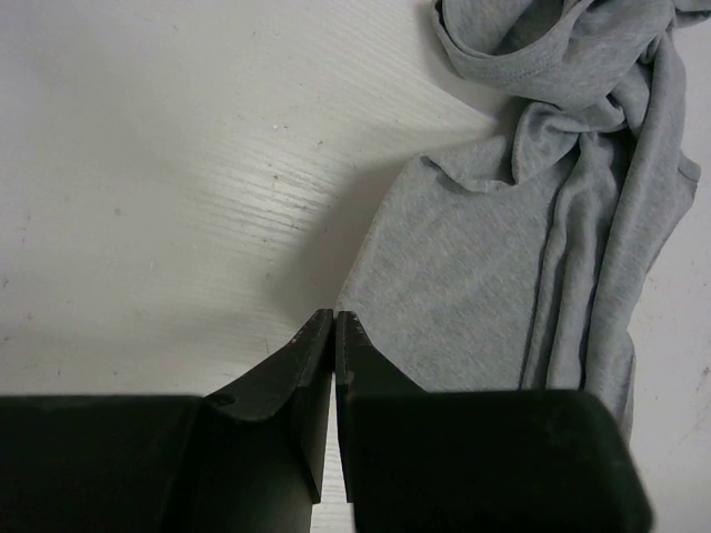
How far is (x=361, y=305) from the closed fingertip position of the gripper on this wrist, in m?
0.07

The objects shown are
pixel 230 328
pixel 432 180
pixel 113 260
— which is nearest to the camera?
pixel 113 260

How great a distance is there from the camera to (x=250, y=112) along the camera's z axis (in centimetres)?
19.3

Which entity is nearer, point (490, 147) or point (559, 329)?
point (490, 147)

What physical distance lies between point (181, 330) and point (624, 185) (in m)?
0.27

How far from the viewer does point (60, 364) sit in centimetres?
16.7

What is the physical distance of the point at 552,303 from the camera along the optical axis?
26.9 cm

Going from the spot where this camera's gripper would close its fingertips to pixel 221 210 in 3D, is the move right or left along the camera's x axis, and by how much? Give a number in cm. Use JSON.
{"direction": "left", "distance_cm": 5.0}

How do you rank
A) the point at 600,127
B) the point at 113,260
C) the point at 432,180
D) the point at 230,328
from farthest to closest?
1. the point at 600,127
2. the point at 432,180
3. the point at 230,328
4. the point at 113,260

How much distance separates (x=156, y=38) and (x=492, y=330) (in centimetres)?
22.5

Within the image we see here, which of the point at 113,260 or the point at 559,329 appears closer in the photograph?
the point at 113,260

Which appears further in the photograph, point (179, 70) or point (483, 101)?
point (483, 101)

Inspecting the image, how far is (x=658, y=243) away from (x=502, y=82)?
154 mm

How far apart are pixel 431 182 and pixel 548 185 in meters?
0.09

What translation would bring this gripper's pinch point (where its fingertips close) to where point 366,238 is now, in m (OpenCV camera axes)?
(0.014, -0.034, 0.065)

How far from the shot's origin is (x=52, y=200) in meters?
0.16

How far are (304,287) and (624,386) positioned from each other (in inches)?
9.55

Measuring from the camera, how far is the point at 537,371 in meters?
0.27

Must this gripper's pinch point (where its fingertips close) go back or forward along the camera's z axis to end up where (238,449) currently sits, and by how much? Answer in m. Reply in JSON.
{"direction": "back", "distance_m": 0.102}

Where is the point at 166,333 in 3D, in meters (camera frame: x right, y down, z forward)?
(-0.077, 0.026, 0.183)

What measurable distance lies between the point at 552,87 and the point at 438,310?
5.19 inches

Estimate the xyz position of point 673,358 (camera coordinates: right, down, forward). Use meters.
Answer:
(0.263, 0.069, 0.345)

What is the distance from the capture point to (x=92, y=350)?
171 millimetres

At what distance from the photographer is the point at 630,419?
306 millimetres

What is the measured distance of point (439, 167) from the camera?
0.755 ft

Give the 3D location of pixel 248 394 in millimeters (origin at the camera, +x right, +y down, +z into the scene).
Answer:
(-18, 22, 77)

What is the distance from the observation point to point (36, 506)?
2.9 centimetres
